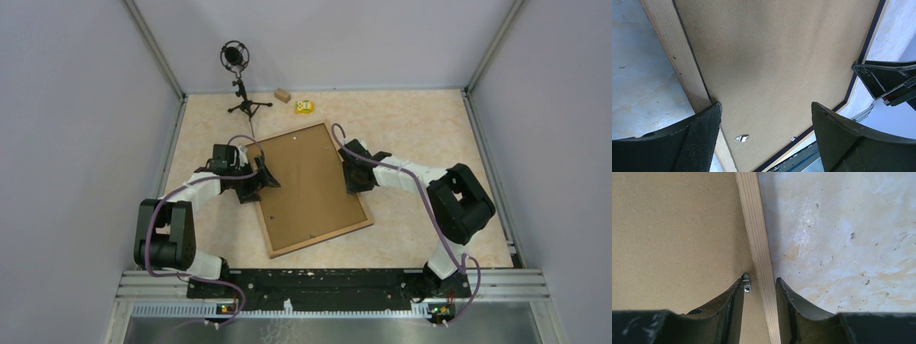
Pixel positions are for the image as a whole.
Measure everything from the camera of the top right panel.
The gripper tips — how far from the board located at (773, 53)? It's 5.6 cm.
